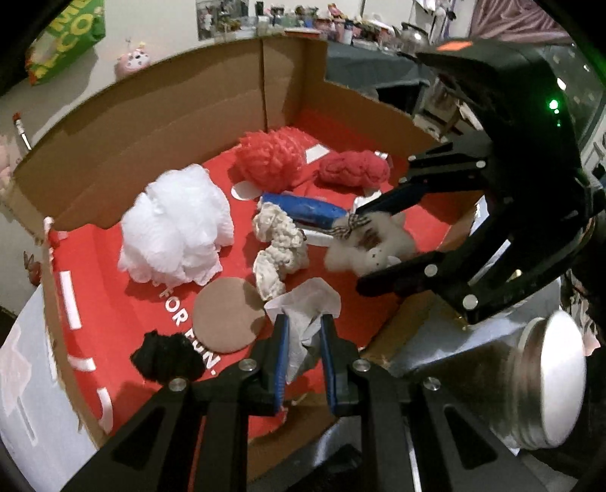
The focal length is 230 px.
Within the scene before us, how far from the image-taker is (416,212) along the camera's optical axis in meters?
0.224

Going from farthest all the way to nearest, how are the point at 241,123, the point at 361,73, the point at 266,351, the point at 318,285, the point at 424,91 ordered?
1. the point at 424,91
2. the point at 361,73
3. the point at 241,123
4. the point at 318,285
5. the point at 266,351

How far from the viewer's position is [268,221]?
150 millimetres

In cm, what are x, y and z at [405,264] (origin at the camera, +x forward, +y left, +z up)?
(11.7, -5.5, -0.1)

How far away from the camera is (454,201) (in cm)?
20.6

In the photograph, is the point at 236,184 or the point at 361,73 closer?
the point at 236,184

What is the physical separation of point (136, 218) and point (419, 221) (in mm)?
249

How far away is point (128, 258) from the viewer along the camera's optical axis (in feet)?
0.415

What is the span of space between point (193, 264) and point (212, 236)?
23 millimetres

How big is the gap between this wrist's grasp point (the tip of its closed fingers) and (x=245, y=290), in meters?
0.052

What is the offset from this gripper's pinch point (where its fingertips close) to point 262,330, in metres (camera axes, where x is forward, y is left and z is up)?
(0.022, 0.028, -0.011)

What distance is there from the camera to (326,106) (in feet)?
0.839

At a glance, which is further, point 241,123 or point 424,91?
point 424,91

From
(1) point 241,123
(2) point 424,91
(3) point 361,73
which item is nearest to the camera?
(1) point 241,123

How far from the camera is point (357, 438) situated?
0.125 meters

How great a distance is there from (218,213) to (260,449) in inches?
6.09

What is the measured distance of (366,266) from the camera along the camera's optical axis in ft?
0.449

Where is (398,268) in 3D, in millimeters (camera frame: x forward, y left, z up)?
(119, -52, -3)

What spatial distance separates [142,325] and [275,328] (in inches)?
4.83

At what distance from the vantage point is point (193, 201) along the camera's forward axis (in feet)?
0.453

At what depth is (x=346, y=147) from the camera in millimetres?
263

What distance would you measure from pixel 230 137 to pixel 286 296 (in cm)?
21.8

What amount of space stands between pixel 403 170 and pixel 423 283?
0.182 meters

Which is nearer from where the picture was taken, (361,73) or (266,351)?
(266,351)

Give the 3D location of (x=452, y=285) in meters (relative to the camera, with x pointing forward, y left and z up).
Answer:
(0.095, -0.072, -0.011)

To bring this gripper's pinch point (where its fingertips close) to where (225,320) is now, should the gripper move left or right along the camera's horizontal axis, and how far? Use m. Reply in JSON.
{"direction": "left", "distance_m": 0.053}

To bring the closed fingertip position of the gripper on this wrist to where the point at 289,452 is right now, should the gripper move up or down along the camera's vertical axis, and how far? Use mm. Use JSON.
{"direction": "down", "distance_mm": 62}
